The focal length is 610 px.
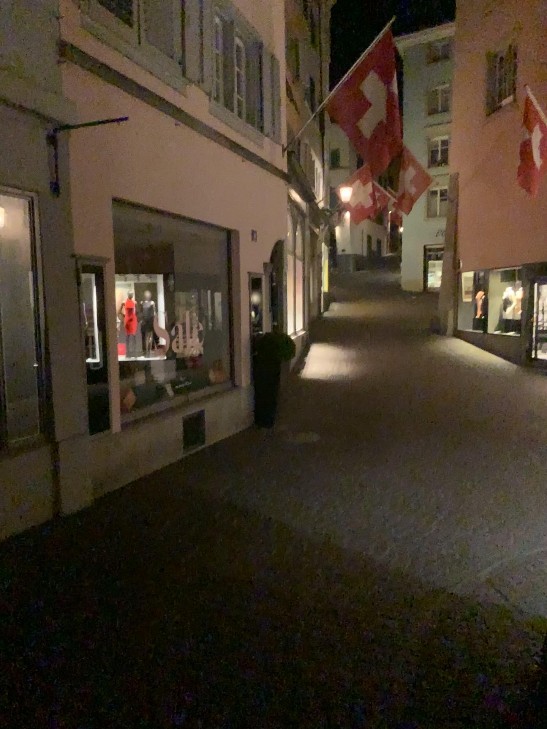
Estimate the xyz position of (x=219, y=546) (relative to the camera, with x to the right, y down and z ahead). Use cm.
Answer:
(-37, 134, 428)

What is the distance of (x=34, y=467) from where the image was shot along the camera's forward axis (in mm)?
4492

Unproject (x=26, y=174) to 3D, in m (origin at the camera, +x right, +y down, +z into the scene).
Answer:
(-1.78, -1.32, 4.40)

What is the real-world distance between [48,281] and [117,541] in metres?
2.00

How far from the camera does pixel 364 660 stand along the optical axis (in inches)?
117

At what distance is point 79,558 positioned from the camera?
3.92m

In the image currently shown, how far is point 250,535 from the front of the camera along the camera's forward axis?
454 centimetres

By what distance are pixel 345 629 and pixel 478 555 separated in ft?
5.44

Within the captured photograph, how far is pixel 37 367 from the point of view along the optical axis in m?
4.57

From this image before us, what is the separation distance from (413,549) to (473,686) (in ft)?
5.78

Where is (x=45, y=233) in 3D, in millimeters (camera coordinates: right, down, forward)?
(-1713, -930, 4602)

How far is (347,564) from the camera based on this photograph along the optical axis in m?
4.20

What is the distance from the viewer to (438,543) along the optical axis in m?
4.64

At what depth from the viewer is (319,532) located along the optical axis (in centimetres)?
470

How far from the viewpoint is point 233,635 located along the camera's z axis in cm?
314
